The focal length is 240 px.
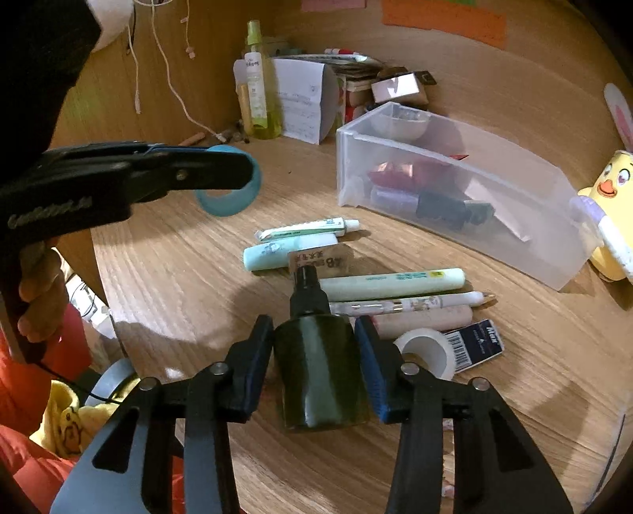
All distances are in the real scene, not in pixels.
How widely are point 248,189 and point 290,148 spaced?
255 mm

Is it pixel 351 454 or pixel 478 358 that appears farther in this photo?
pixel 478 358

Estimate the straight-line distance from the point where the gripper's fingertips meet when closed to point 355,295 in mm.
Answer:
38

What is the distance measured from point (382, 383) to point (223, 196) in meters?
0.116

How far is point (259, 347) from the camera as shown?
3.61 inches

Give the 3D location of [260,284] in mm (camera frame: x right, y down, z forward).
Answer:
(-37, 15, 175)

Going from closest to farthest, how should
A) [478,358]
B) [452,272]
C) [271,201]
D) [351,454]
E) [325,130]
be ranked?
[351,454] < [478,358] < [452,272] < [271,201] < [325,130]

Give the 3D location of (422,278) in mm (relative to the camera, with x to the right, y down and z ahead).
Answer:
(75, 10, 153)

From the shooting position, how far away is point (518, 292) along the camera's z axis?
0.498 feet

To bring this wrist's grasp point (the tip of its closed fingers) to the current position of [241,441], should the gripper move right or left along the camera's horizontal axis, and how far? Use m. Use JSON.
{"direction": "left", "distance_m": 0.039}

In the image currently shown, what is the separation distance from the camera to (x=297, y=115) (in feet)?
1.105

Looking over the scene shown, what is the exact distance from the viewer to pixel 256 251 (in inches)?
7.03

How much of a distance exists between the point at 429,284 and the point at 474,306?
0.043 metres

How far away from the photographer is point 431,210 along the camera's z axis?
187mm

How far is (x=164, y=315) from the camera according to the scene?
0.159 metres

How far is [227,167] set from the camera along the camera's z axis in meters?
0.106

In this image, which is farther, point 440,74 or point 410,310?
point 440,74

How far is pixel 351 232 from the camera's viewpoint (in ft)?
0.682

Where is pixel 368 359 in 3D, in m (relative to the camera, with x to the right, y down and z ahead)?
(0.023, 0.039, 0.091)

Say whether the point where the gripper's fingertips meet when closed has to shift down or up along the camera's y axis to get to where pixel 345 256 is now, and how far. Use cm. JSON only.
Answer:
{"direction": "up", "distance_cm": 4.1}

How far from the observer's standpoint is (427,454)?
41 millimetres

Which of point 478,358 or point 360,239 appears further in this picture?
point 360,239

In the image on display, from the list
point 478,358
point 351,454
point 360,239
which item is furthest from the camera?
point 360,239

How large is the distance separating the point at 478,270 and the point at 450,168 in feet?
0.288

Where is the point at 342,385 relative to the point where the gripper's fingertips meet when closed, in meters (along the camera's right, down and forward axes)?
(0.011, 0.013, -0.039)

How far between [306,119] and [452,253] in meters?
0.287

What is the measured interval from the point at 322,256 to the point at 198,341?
0.339 ft
